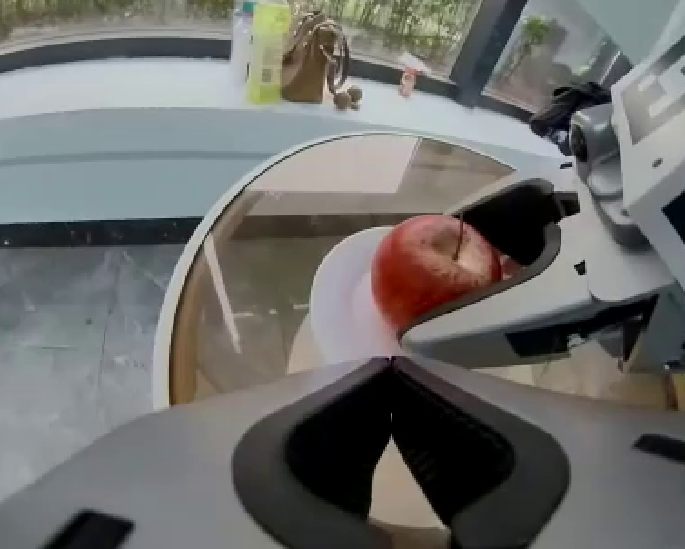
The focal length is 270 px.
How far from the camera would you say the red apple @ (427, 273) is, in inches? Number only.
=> 5.2
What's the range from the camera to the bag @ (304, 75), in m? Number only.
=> 0.490
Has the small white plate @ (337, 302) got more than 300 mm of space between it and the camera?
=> No
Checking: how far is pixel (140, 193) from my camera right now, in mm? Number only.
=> 597
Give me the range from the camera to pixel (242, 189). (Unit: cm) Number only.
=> 25.1
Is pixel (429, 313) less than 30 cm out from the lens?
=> Yes
